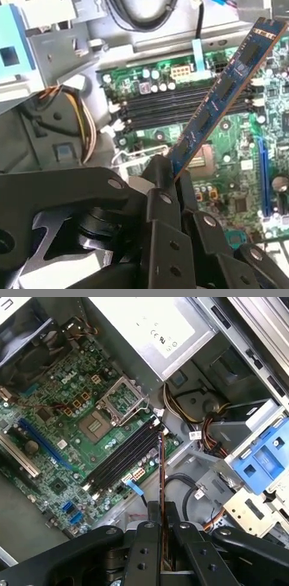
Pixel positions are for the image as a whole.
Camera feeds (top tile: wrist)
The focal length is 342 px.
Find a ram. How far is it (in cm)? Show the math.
Location: (226, 89)
Edges: (172, 170), (274, 20)
Size in pixels = sqrt((274 - 172)^2 + (170 - 20)^2) = 181 px
True size ≈ 7.0 cm
Distance = focal length * true size / size in pixels = 342 * 7.0 / 181 = 13.2 cm
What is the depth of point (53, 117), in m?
0.396
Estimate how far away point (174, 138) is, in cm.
38.8
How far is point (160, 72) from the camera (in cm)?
35.4
